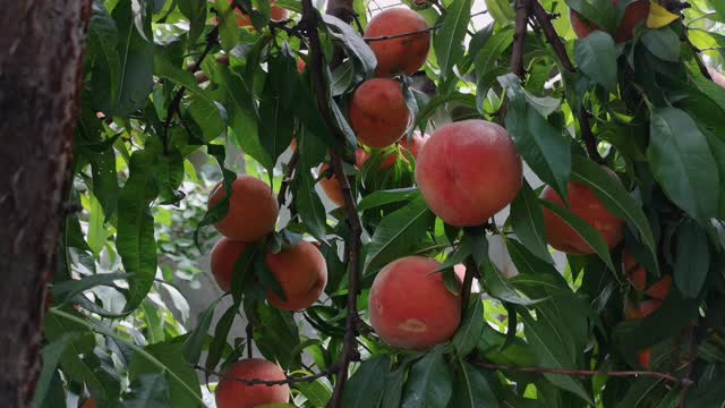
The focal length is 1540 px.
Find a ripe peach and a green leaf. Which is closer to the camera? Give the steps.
Ripe peach: pixel (468, 171), depth ≈ 106.7 cm
Green leaf: pixel (137, 228), depth ≈ 126.0 cm
Compare the depths: 106.7 < 126.0
Closer to the camera: ripe peach
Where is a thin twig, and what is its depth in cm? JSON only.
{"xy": [587, 373], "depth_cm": 103.0}
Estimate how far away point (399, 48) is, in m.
1.391
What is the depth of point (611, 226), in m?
1.152
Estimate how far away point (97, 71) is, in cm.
116.9
